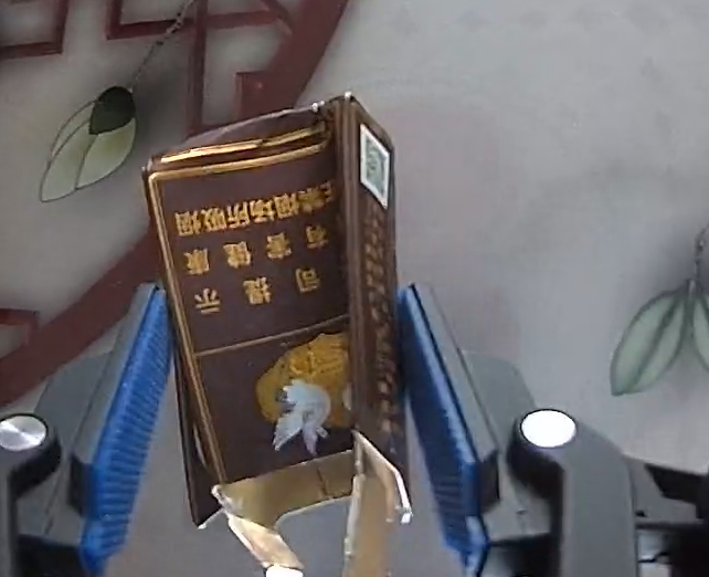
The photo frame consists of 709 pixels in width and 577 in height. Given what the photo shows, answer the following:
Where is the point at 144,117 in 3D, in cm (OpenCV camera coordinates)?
(-5.2, -4.1, 15.9)

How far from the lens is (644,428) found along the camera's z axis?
14.6 cm

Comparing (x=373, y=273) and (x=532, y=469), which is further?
(x=373, y=273)

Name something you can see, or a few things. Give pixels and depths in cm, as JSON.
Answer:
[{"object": "brown cigarette pack", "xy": [279, 312], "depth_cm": 11.7}]

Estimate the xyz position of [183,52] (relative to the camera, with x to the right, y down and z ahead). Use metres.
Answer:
(-0.043, -0.059, 0.160)

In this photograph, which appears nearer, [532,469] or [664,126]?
[532,469]

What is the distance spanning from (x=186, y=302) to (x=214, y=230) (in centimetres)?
1.3

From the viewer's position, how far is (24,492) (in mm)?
71

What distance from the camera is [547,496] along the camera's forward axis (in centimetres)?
7.6

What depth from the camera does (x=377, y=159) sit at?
0.117 meters

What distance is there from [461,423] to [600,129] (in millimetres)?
95

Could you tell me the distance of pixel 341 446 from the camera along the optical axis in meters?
0.123

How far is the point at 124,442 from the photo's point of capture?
8.6 centimetres

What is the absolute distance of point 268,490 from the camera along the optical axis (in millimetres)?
121

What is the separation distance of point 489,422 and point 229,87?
108 millimetres

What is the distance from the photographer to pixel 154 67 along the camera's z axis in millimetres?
160

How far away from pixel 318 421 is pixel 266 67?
87 millimetres
